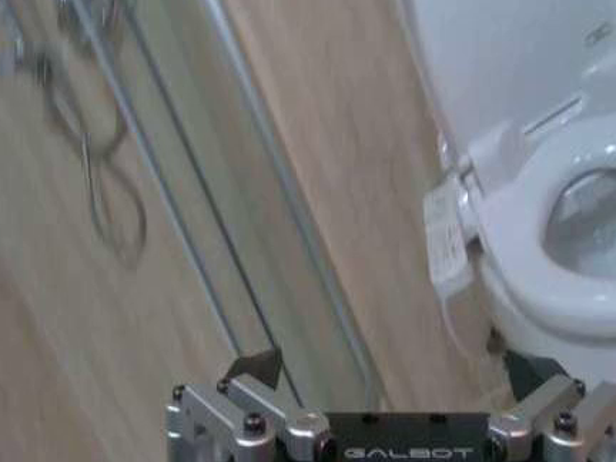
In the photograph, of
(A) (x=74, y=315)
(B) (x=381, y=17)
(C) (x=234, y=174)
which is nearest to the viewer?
(B) (x=381, y=17)

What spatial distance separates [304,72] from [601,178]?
72.4 cm

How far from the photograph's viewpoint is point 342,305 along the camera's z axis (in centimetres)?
128.0

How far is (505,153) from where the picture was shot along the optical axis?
0.816 metres

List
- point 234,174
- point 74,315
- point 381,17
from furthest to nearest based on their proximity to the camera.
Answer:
point 74,315, point 234,174, point 381,17

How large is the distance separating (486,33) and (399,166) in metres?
0.406

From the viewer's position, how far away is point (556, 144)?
2.574 feet

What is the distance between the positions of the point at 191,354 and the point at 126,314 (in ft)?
0.688

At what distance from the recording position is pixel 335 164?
1219 mm

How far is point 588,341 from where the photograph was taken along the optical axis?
0.530m

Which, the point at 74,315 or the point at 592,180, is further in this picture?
the point at 74,315

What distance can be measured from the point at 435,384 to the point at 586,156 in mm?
684

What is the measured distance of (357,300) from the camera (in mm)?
1275

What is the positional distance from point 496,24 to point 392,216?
1.608 feet

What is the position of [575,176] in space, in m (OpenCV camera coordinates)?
(0.462, -0.071, 0.752)

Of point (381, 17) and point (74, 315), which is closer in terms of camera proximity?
point (381, 17)

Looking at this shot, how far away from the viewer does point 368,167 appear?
1.201 metres

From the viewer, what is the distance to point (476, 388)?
49.20 inches

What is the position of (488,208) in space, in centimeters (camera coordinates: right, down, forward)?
(32.7, -3.1, 81.2)

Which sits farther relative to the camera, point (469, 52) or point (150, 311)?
point (150, 311)

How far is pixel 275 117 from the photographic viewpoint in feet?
4.037

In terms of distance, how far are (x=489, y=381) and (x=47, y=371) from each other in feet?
4.207

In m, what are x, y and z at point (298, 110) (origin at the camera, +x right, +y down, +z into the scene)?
(-0.022, -0.236, 1.215)
